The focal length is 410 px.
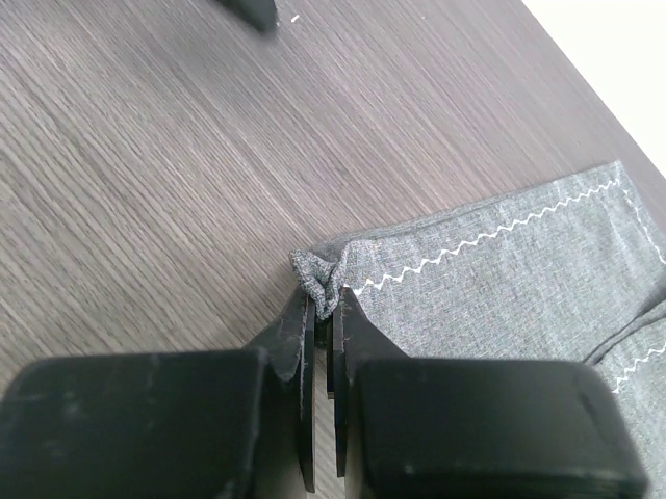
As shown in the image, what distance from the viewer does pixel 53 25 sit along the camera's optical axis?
19.2 cm

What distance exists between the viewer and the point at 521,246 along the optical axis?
29.9 cm

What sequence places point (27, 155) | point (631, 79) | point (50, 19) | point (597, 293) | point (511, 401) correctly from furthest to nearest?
point (631, 79), point (597, 293), point (50, 19), point (27, 155), point (511, 401)

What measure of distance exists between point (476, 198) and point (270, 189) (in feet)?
0.530

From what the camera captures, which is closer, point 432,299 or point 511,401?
point 511,401

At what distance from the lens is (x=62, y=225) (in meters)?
0.162

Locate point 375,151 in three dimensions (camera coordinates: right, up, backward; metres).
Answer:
(0.026, 0.064, -0.266)

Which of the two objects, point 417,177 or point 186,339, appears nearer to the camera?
point 186,339

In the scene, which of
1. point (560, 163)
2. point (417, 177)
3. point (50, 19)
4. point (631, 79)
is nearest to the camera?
point (50, 19)

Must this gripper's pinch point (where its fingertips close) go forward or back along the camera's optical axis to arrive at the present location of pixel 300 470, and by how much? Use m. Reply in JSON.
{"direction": "back", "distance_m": 0.062}

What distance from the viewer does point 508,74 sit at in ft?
1.320

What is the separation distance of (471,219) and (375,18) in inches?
7.16

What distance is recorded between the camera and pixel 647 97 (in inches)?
18.59

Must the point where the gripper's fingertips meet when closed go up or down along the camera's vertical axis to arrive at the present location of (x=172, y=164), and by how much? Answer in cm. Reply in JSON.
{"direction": "up", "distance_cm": 5.8}

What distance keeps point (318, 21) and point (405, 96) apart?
0.082 m

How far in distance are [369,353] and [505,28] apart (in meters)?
0.476

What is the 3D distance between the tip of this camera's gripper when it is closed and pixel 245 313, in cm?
5.2

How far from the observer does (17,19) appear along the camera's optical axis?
0.184 meters

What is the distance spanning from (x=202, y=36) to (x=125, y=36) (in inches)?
1.66

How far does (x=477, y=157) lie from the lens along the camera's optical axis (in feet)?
1.050

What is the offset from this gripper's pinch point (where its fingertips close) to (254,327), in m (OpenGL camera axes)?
(-0.033, -0.018, -0.034)

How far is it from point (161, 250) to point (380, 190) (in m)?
0.135

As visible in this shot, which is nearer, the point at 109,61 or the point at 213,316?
the point at 213,316

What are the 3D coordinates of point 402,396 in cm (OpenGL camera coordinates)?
(0.6, -1.4, -3.7)

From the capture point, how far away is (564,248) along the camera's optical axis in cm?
32.7

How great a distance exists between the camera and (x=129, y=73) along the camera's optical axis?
202mm

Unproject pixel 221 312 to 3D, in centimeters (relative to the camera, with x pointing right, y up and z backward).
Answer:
(-5.0, -2.8, -17.9)
